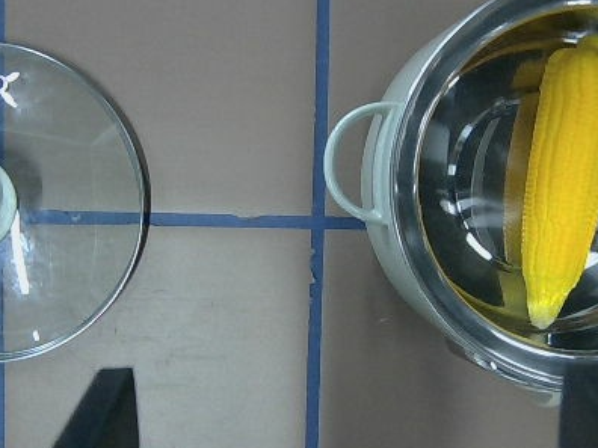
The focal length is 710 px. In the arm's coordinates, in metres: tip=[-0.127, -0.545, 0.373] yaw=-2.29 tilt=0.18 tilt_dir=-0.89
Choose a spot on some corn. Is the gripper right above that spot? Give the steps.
Corn: pixel (583, 80)
Spot straight below the gripper: (309, 253)
Gap right in the image ≈ 0.169 m
Gap up in the image ≈ 0.112 m
Image right, in the arm's axes = (cos(yaw), sin(yaw)) = (cos(-2.29), sin(-2.29)) = (-0.659, -0.752)
Image up, in the arm's axes = (-sin(yaw), cos(yaw)) = (0.752, -0.659)
Move = gap right · image right + gap up · image up = 0.169 · (-0.659, -0.752) + 0.112 · (0.752, -0.659) = (-0.027, -0.201) m
New position = tip + move = (-0.127, -0.545) + (-0.027, -0.201) = (-0.154, -0.746) m
Distance to move = √((-0.027)² + (-0.201)²) = 0.203 m
Lined up (within 0.02 m)? 0.203 ≥ 0.02, so no
